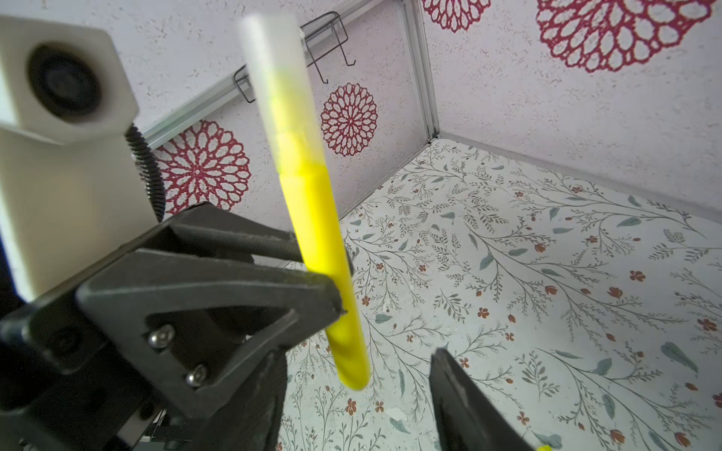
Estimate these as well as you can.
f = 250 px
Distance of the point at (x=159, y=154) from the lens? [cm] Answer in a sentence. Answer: From the viewpoint of this photo, the point at (x=159, y=154) is 48.1 cm away.
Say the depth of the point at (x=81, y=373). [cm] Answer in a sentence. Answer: From the lens, the point at (x=81, y=373) is about 8.2 cm away.
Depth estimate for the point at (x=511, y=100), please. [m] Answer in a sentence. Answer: The point at (x=511, y=100) appears at a camera distance of 0.553 m.
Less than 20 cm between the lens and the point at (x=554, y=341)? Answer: No.
